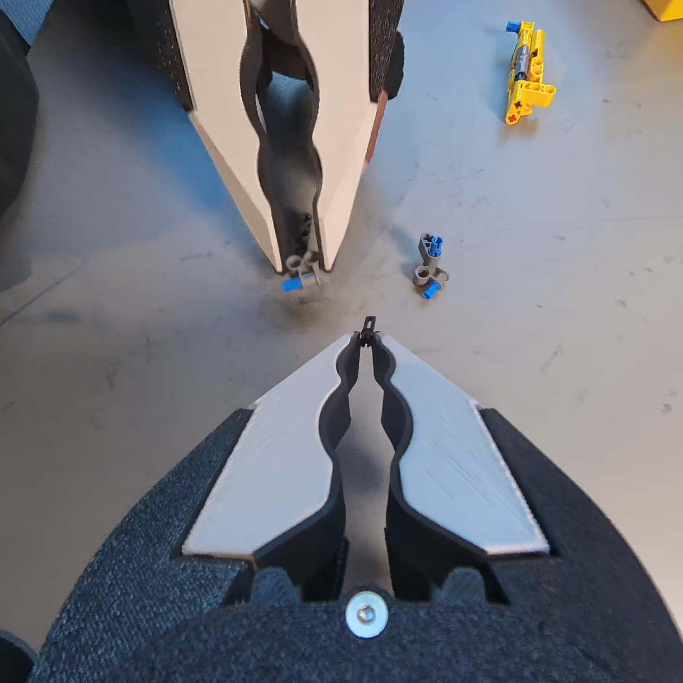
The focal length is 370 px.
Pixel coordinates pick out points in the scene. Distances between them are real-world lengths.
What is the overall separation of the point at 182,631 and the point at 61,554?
0.14 metres

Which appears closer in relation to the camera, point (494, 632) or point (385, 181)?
point (494, 632)

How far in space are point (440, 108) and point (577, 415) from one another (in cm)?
19.9

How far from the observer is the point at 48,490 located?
0.16 metres

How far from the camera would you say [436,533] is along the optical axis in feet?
0.21

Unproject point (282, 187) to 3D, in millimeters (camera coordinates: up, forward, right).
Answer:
(84, 219, -30)

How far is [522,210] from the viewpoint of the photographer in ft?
0.68

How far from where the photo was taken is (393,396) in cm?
10.1

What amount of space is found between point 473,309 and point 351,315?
6.1cm

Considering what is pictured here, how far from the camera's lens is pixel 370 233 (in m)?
0.20

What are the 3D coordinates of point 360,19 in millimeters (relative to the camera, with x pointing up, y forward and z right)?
(109, 138, 8)

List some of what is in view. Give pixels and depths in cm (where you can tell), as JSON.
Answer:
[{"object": "thin black axle", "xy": [366, 328]}, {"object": "table", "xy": [601, 361], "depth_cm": 16.9}]

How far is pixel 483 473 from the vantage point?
7.3cm

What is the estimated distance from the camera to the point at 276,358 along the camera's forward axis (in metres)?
0.18

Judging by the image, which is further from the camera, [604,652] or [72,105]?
[72,105]

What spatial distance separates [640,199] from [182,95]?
0.23 metres

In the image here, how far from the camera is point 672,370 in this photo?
0.17 m
